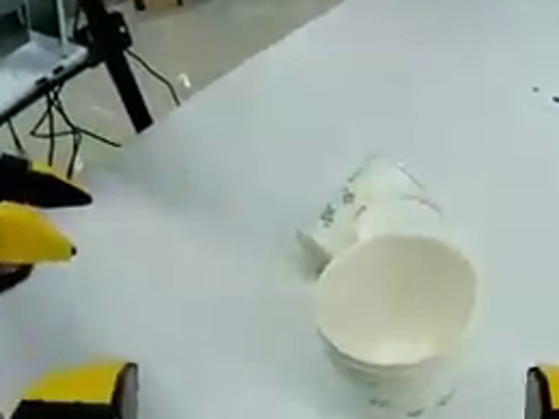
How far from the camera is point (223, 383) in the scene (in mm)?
303

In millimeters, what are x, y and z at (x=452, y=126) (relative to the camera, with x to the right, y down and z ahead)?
(189, -89, 466)

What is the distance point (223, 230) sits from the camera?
0.43 metres

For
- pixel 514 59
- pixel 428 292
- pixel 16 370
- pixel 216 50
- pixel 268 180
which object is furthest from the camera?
pixel 216 50

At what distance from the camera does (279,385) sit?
11.50 inches

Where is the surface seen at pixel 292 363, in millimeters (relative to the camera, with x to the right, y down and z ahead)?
(7, 108, 303)

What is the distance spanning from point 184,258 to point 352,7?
0.71 meters

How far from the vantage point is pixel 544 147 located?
39.7cm

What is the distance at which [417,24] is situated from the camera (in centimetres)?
72.7

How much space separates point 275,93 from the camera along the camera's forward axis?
0.64m

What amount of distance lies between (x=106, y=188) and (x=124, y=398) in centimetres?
49.3

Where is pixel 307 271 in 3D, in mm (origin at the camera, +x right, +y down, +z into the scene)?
(22, 50, 365)

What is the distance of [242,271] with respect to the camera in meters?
0.39

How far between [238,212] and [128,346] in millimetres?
170

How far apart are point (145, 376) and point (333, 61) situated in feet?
1.77

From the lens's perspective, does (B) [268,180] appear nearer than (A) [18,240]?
No

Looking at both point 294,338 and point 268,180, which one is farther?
point 268,180

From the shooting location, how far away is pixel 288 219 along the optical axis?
420 millimetres

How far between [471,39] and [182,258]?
0.54m

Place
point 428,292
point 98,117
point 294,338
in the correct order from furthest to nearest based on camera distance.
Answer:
point 98,117 → point 294,338 → point 428,292

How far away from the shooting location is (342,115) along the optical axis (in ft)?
1.77

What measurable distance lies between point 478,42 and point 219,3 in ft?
13.25
